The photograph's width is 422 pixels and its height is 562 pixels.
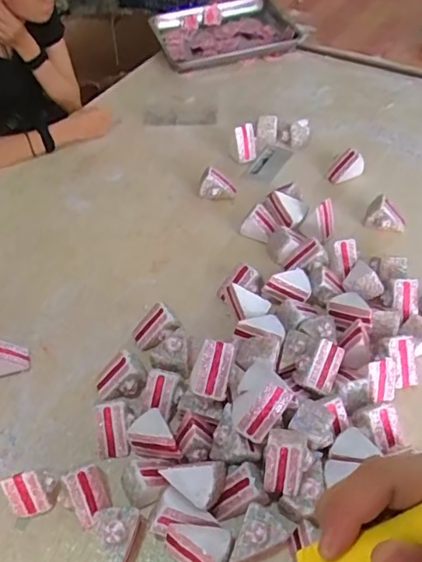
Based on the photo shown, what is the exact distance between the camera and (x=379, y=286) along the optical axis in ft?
3.287

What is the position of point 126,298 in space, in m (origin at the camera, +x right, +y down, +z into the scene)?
(-0.171, 0.038, 1.030)

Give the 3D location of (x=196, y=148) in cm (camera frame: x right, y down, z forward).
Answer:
(-4.1, -35.5, 142.7)

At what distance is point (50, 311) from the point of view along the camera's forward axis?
3.345ft

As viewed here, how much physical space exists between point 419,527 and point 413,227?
40.08 inches

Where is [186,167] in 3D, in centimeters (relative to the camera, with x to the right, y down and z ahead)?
(-6.9, -30.8, 143.7)

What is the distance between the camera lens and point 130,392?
0.866 metres

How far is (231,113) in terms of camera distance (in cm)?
146.9

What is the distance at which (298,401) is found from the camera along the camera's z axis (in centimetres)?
78.4

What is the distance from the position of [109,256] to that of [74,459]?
1.764 ft

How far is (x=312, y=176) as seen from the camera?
1253 millimetres

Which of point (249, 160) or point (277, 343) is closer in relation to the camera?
point (277, 343)

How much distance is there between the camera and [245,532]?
2.223 feet

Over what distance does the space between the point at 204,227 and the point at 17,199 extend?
442mm

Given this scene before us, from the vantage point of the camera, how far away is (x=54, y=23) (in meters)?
1.382

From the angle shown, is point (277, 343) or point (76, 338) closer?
point (277, 343)

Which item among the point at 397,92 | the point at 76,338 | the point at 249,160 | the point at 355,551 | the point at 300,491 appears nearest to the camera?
the point at 355,551

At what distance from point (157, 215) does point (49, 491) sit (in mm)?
712

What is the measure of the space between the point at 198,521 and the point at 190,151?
3.325 ft

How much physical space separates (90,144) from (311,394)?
0.845 metres

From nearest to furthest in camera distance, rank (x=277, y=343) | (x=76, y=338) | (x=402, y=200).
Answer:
(x=277, y=343)
(x=76, y=338)
(x=402, y=200)

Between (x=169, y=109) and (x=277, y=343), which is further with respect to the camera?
(x=169, y=109)

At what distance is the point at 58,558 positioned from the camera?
2.289 ft
